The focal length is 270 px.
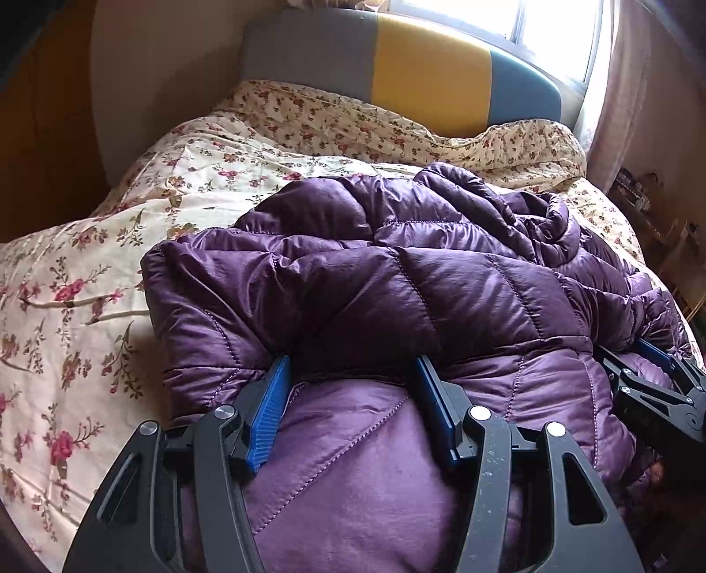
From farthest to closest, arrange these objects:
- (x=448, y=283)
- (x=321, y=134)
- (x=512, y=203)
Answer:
(x=321, y=134)
(x=512, y=203)
(x=448, y=283)

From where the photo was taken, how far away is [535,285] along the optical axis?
131 millimetres

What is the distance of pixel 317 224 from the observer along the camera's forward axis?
0.472 feet

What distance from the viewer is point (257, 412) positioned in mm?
75

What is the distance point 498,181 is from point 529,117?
1.073 feet

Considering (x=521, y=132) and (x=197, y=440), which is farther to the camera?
(x=521, y=132)

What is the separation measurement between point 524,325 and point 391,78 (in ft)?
2.540

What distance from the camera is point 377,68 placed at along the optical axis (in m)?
0.560

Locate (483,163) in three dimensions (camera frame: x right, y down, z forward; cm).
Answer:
(40.4, -40.7, 70.0)

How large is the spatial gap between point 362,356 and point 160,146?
571mm

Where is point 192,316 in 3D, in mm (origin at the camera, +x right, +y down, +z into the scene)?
(-65, 9, 95)

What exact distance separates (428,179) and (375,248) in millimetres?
130

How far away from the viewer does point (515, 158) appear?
710 millimetres

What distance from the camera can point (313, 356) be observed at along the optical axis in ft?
0.368

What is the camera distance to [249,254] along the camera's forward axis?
11.8 cm

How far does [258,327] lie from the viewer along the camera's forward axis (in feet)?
0.348

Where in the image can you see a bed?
[88, 273]

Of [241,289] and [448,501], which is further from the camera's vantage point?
[241,289]
